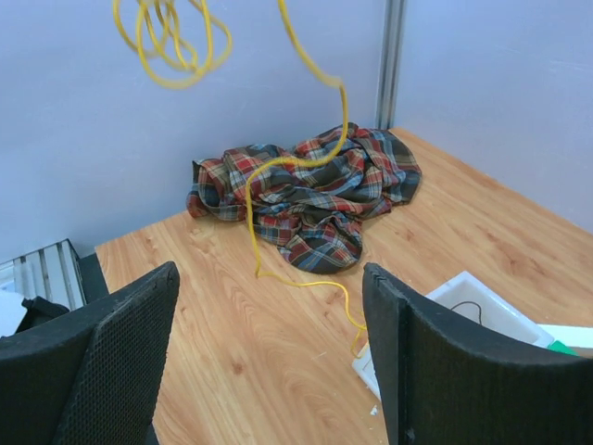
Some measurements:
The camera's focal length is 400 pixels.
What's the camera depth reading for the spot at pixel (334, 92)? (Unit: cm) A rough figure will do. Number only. 84
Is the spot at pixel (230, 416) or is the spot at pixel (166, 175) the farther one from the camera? spot at pixel (166, 175)
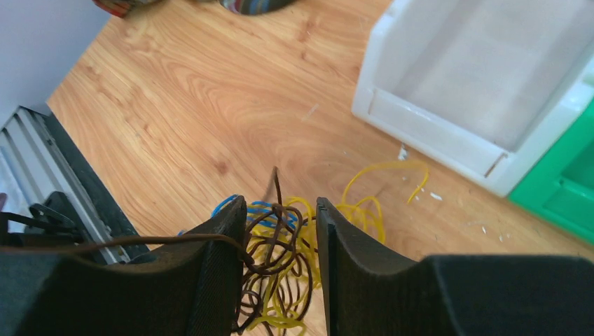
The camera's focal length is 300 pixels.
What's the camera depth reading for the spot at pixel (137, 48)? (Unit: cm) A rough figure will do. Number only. 41
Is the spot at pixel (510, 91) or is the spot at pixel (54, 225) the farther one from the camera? spot at pixel (54, 225)
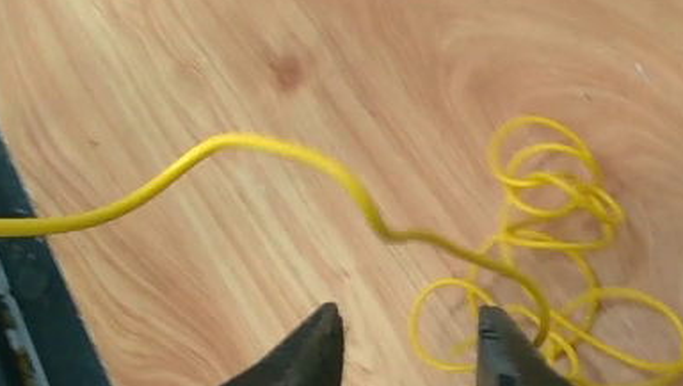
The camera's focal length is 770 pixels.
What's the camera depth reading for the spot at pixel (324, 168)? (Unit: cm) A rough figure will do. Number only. 26
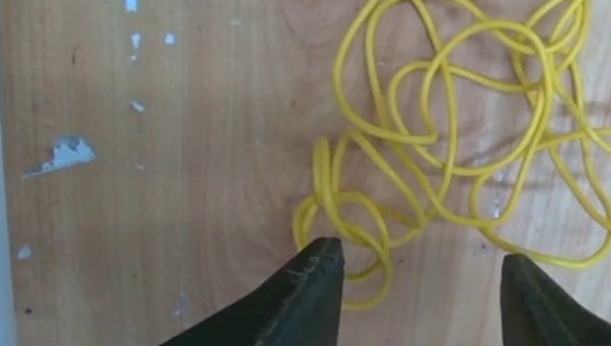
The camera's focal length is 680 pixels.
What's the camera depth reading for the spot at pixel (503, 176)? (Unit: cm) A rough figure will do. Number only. 17
